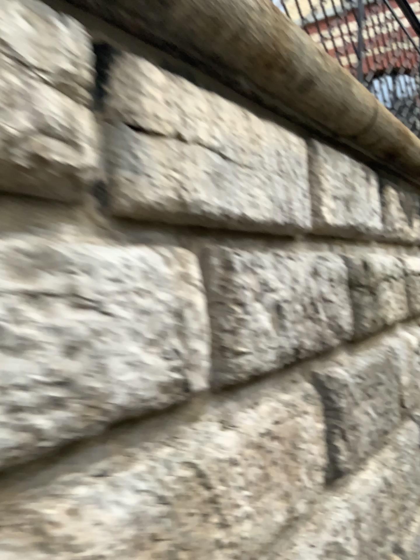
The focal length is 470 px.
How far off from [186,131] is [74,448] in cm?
70

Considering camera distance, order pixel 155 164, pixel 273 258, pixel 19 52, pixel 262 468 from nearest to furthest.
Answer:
pixel 19 52, pixel 155 164, pixel 262 468, pixel 273 258

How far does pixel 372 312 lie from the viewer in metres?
2.11

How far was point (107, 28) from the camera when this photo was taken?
1029 millimetres

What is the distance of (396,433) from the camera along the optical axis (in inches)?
80.9

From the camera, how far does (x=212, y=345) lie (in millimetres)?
1144

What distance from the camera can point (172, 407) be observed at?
110cm

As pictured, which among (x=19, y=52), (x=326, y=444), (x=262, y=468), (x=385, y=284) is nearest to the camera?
(x=19, y=52)

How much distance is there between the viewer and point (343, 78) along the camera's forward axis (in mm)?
1613

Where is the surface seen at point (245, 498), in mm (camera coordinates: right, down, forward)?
(85, 532, 1112)

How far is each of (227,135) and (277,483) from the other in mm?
922

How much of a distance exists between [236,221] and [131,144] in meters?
0.40

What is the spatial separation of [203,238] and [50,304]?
57 centimetres

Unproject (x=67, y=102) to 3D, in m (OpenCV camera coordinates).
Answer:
(-0.24, -0.29, 0.81)

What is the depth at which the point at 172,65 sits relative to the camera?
3.92ft

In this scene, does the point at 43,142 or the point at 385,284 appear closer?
the point at 43,142

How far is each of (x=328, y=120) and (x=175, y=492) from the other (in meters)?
1.43

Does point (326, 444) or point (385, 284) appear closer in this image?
point (326, 444)

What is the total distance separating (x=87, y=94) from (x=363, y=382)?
161cm

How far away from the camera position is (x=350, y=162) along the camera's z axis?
206cm

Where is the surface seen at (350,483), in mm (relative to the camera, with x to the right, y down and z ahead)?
(508, 756, 1697)

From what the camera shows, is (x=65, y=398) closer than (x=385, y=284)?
Yes

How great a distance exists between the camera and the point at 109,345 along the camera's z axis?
0.85 m
